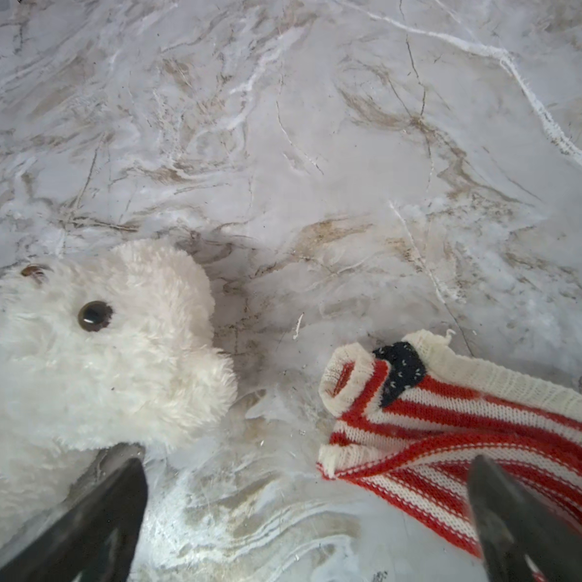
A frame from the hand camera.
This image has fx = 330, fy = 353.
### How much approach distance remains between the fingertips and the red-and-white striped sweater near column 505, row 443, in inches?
2.5 inches

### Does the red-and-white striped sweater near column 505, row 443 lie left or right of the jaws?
Right

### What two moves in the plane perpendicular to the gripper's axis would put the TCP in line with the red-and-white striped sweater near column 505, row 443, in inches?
Right: 4.4 inches / down: 2.6 inches

